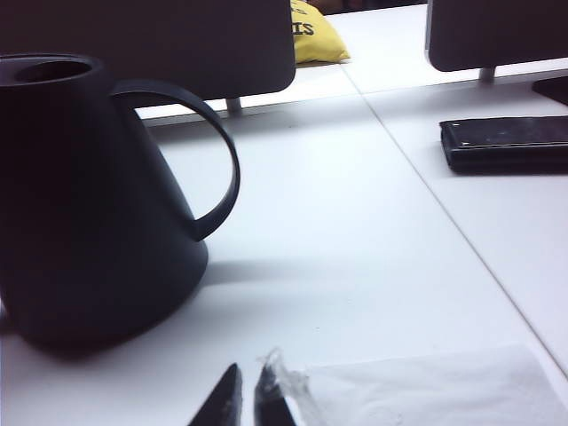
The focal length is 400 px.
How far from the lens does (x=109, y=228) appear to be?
0.25 metres

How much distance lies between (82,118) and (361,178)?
27.9 cm

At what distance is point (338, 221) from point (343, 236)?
2.3 centimetres

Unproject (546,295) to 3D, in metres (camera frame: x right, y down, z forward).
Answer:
(0.173, 0.057, 0.273)

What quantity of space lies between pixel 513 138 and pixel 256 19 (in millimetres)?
360

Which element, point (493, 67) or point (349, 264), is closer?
point (349, 264)

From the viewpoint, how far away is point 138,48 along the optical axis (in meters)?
0.56

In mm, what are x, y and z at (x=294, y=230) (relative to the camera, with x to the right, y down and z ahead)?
(4, 17, 361)

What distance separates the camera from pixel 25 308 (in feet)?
0.86

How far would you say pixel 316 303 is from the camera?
0.29 meters

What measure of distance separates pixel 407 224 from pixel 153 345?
226mm

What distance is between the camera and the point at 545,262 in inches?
11.80

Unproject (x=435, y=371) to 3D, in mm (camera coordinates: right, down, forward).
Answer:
(85, 93, 235)

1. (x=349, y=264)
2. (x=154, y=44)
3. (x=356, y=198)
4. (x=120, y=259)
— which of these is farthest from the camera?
(x=154, y=44)

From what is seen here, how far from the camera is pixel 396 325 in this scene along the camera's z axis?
0.27 m

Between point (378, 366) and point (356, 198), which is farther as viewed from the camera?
point (356, 198)

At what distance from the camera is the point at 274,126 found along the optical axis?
1.861ft

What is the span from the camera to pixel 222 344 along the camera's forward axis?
266mm

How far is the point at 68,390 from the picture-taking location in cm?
24.9

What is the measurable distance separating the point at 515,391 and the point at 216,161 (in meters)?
0.38

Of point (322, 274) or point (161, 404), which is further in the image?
point (322, 274)

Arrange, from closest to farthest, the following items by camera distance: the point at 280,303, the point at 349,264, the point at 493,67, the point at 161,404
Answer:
the point at 161,404 < the point at 280,303 < the point at 349,264 < the point at 493,67

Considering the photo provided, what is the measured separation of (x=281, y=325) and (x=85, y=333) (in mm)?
130
